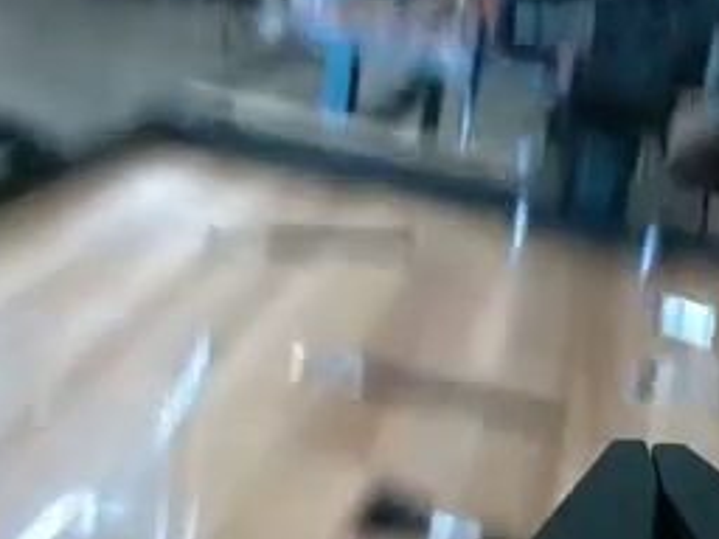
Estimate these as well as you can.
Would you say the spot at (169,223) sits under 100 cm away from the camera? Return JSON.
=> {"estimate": true}
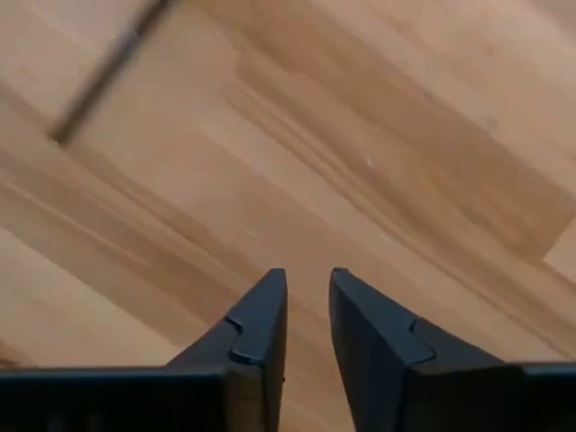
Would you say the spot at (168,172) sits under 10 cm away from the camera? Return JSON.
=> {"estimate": false}
